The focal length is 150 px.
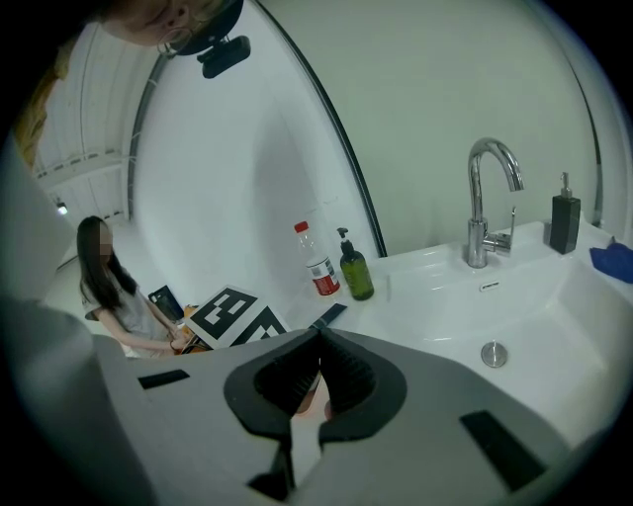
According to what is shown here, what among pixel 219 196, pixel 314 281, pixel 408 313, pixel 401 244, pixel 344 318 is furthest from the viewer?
pixel 401 244

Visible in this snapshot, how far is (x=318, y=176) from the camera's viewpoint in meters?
0.39

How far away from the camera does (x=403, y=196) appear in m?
0.47

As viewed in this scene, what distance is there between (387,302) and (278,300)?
396 mm

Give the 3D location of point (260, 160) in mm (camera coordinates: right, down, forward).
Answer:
(-198, -318, 440)

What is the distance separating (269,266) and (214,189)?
1.152 feet

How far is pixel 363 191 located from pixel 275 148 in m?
0.33

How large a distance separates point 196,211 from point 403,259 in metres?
0.69

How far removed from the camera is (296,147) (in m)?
0.38

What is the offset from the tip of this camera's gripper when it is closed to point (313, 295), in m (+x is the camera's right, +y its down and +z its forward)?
(-0.012, 0.078, 0.361)

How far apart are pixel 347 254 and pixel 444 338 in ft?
0.85

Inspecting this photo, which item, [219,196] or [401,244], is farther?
[401,244]

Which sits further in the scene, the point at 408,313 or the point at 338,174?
the point at 338,174

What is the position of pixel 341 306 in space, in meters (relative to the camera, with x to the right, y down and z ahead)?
(0.059, 0.139, 0.377)

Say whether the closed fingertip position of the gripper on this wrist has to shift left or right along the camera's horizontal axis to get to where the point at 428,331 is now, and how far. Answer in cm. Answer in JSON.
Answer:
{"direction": "right", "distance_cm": 21.1}

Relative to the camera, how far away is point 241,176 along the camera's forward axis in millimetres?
471

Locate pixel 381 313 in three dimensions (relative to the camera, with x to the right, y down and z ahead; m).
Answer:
(0.141, 0.135, 0.311)

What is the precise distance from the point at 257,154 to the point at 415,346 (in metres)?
0.67

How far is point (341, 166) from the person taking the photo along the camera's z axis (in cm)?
37.4

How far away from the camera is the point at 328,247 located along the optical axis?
1.547ft

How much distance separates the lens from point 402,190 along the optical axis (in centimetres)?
45.9

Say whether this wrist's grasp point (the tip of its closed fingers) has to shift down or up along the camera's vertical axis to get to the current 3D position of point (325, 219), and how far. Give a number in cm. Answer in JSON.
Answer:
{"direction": "up", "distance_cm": 15.5}

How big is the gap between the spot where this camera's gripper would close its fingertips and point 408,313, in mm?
273

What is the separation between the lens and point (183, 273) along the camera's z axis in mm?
384

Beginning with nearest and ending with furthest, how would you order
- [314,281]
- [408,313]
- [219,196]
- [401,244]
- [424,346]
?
[424,346] → [408,313] → [314,281] → [219,196] → [401,244]

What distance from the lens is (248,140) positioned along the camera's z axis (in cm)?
42.2

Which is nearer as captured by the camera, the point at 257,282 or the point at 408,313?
the point at 408,313
